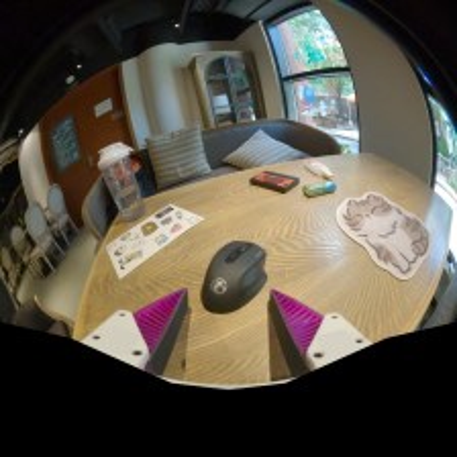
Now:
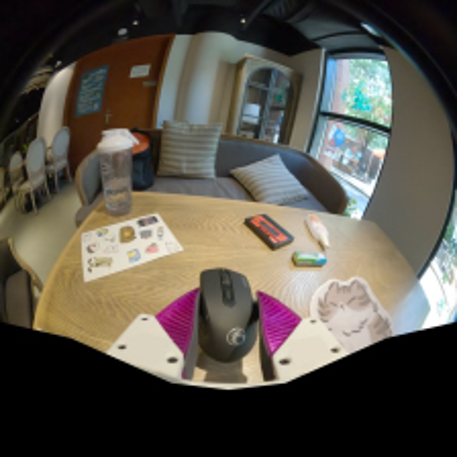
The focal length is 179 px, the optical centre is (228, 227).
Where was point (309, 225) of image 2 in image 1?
[308, 167]
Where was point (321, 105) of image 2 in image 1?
[280, 72]
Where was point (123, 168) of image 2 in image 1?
[127, 176]
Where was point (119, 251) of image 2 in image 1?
[146, 242]
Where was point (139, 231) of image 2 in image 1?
[159, 221]
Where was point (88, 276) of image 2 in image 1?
[122, 273]
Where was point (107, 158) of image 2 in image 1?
[109, 171]
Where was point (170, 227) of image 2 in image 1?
[186, 208]
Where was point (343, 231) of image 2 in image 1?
[343, 164]
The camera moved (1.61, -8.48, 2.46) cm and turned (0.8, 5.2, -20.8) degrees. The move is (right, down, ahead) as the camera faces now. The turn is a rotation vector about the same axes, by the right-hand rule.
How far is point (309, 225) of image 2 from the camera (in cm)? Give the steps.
Same point in image 1: (308, 167)
Lens distortion: too large to triangulate
Depth by eye ≈ 52.0 cm
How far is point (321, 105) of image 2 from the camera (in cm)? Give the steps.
Same point in image 1: (280, 72)
Lens distortion: too large to triangulate
Depth by eye ≈ 152.3 cm
